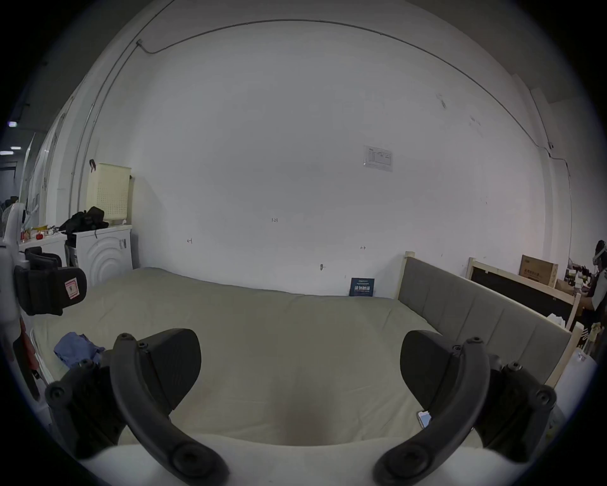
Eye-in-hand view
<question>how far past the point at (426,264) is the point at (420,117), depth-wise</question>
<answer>16.1 centimeters</answer>
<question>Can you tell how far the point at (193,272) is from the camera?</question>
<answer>118.0 centimeters</answer>
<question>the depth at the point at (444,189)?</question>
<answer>113.3 centimeters</answer>
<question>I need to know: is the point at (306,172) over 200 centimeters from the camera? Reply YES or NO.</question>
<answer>NO</answer>
